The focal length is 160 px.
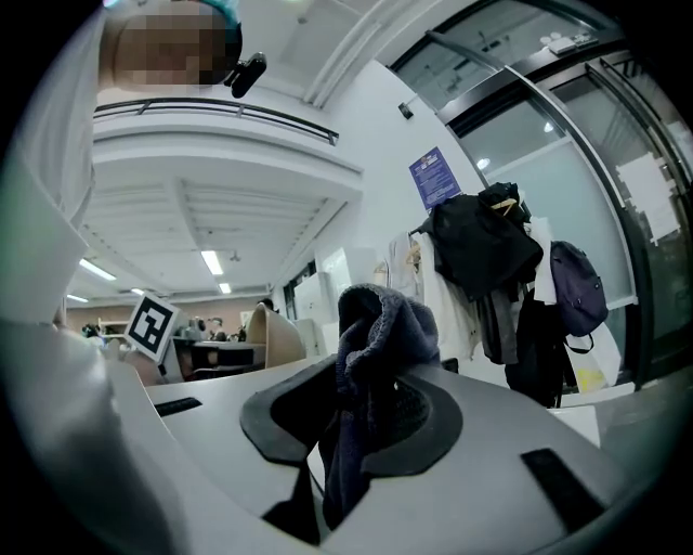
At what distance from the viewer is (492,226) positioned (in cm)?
55.2

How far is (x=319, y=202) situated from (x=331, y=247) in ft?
2.208

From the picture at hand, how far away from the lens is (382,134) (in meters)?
1.424

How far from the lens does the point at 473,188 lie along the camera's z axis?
852mm

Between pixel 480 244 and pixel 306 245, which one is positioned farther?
pixel 306 245

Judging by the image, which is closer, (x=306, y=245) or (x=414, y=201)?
(x=414, y=201)

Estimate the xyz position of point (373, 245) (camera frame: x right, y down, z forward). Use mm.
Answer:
(186, -304, 1627)

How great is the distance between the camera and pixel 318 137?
1.889 m

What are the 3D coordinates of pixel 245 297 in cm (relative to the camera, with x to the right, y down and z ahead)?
(-335.4, 67.2, 445.9)

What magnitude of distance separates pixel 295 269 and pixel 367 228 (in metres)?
2.772

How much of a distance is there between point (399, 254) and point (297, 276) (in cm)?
381.6

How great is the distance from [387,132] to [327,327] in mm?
2083

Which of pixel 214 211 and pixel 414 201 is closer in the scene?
pixel 414 201

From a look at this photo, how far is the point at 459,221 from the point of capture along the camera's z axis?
0.662 metres

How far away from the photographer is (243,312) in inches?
169.19

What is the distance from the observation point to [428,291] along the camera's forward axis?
0.779 m

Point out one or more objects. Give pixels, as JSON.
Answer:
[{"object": "dark cloth", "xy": [380, 330]}]

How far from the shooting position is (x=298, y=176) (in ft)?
4.427
